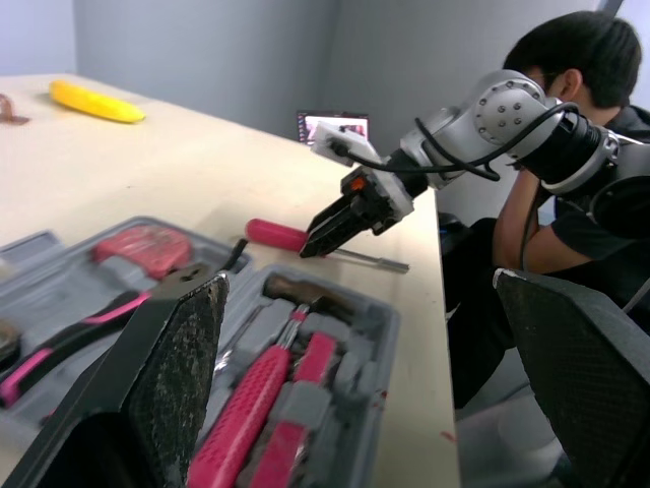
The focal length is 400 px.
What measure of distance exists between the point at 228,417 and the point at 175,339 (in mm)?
152

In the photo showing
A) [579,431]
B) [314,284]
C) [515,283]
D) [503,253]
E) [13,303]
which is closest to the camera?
[579,431]

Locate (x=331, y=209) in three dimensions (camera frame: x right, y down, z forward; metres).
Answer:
(0.001, -0.033, 0.379)

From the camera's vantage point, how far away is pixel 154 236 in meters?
0.323

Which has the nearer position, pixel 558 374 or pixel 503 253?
pixel 558 374

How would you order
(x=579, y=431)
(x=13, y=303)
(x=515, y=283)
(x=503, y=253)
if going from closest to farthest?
(x=579, y=431), (x=515, y=283), (x=13, y=303), (x=503, y=253)

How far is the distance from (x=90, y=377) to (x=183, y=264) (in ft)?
0.867

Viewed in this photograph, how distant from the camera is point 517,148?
32.2 centimetres

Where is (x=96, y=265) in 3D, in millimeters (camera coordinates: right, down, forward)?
(-168, 15, 285)

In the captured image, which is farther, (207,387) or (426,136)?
(426,136)

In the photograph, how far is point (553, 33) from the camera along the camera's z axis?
0.800m

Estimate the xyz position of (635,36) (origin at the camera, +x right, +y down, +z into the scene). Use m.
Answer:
(0.588, -0.405, 0.770)

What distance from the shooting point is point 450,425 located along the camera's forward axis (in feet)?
0.847

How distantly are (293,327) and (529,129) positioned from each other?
0.231 meters

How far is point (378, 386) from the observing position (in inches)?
9.53

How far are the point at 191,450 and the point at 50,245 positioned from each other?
26.8cm

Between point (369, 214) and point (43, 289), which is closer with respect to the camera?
point (43, 289)

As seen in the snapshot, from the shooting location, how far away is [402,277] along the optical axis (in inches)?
15.95

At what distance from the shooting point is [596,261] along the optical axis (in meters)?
0.837

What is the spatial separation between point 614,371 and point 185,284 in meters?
0.079

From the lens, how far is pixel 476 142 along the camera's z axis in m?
0.323

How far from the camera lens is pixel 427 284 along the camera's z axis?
404 mm

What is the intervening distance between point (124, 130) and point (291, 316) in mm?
468
